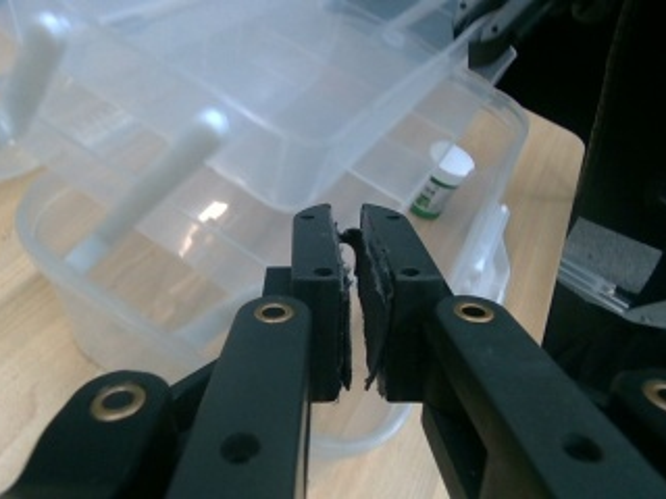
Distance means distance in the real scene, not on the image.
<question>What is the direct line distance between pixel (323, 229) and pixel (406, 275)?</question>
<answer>0.027m</answer>
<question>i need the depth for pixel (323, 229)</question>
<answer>0.107m</answer>
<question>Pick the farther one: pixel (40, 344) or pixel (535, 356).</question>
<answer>Pixel (40, 344)</answer>
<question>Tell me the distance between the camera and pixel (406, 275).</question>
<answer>0.088m</answer>
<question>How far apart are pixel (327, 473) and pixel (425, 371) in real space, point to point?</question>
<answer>0.198m</answer>
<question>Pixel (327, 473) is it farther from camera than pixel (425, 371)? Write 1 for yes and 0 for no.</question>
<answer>1</answer>
